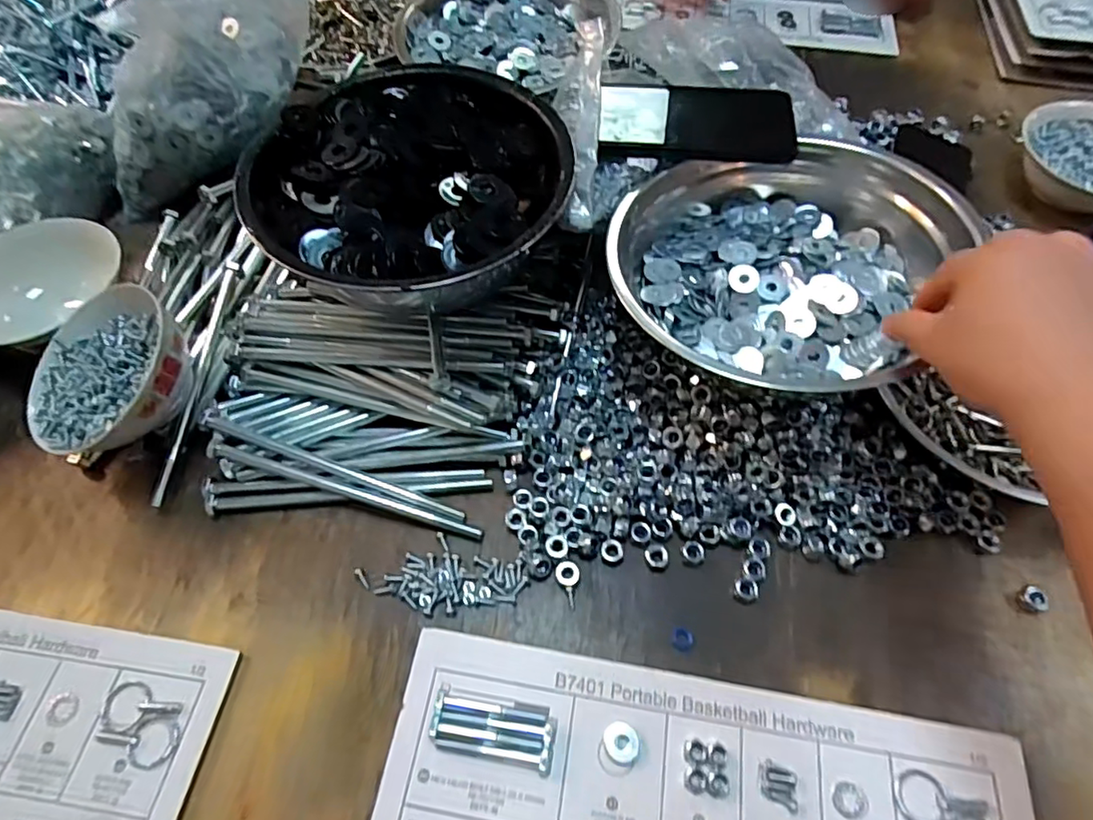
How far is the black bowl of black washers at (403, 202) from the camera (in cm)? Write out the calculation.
Endpoints: (233, 188), (572, 188)
Actual size ~ 26.3 cm
Size in the image = 572 - 233 = 339 px
Focal length ~ 600 px
Distance = focal length * actual size / size in the image = 600 * 26.3 / 339 = 46.5 cm
